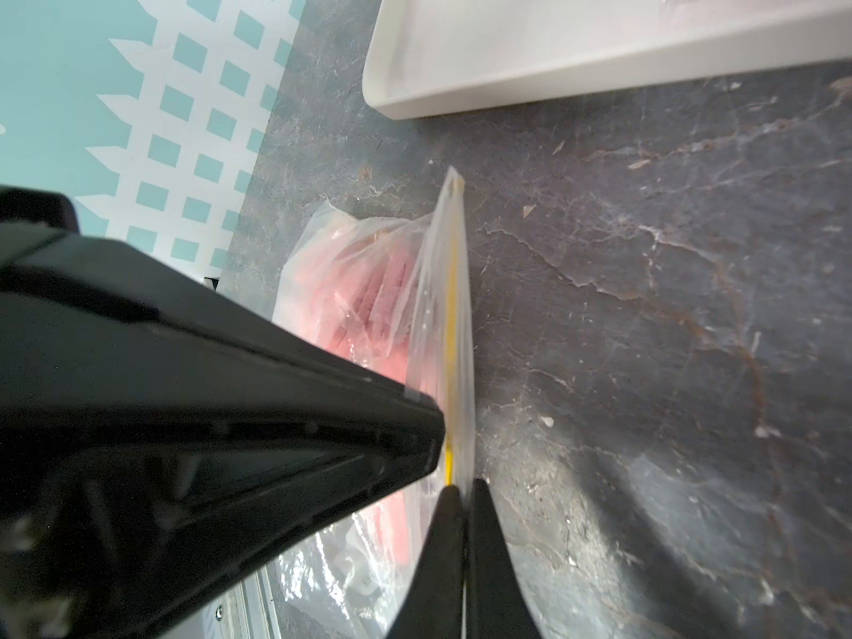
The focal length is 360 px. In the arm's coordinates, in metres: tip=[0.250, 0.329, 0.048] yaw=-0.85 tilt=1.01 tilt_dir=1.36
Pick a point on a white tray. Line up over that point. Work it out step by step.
White tray: at (456, 54)
Spot straight below the gripper: (539, 493)
Gap right in the image: about -0.035 m
Gap up in the image: about 0.200 m
Image right, in the arm's axes = (cos(yaw), sin(yaw)) = (cos(-0.85), sin(-0.85)) = (0.660, -0.751)
Image up, in the arm's axes = (-sin(yaw), cos(yaw)) = (0.751, 0.660)
Move = gap right * image right + gap up * image up = -0.035 * (0.660, -0.751) + 0.200 * (0.751, 0.660) = (0.127, 0.158) m
New position = tip + move = (0.250, 0.329) + (0.127, 0.158) = (0.377, 0.487) m
Length of the move = sqrt(0.127^2 + 0.158^2) = 0.203 m
Lined up to begin with (within 0.02 m)? 0.203 >= 0.02, so no
